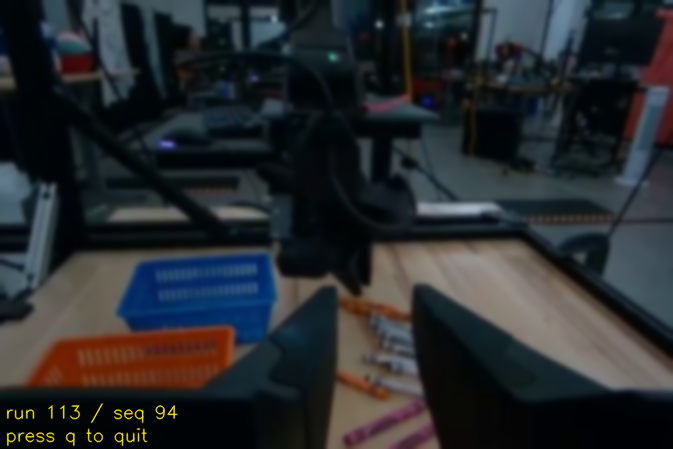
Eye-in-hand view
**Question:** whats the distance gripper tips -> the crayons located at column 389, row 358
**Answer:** My estimate: 33.3 centimeters.

